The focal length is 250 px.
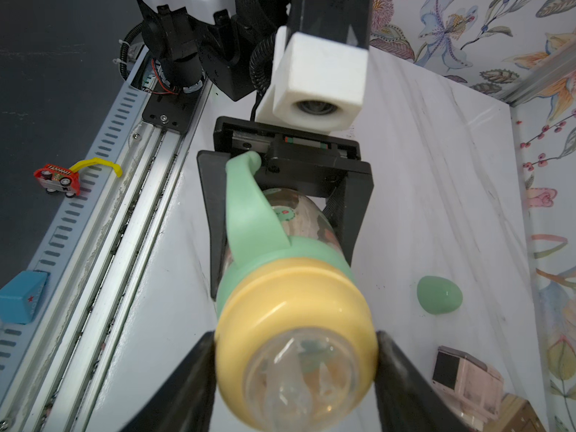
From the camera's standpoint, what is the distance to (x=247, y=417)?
84mm

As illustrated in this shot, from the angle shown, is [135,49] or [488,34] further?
[488,34]

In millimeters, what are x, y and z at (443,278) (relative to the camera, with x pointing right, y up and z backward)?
(264, -99, -412)

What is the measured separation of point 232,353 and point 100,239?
0.36 meters

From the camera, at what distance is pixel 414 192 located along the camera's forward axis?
48.3 cm

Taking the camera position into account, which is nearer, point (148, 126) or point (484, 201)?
point (148, 126)

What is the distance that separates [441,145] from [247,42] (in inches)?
20.15

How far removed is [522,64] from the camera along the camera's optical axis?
578 mm

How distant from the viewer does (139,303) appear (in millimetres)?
336

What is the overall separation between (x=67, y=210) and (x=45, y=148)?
9.6cm

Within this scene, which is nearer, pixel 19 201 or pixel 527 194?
pixel 19 201

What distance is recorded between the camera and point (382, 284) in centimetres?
42.0

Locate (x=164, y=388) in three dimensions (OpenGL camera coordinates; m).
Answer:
(-0.034, -0.044, -0.069)

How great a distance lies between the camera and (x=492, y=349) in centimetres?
43.7

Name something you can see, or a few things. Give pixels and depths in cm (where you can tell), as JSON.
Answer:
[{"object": "mint-green dome cap", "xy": [440, 295], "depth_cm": 39.5}, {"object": "yellow nipple ring", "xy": [293, 298]}, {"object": "blue block", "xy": [19, 296], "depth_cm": 28.6}, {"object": "red toy", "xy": [57, 179], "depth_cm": 32.3}]

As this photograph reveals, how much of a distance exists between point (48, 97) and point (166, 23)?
9.93 inches

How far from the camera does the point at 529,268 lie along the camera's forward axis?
51.3 centimetres

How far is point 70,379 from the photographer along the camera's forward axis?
0.30 m
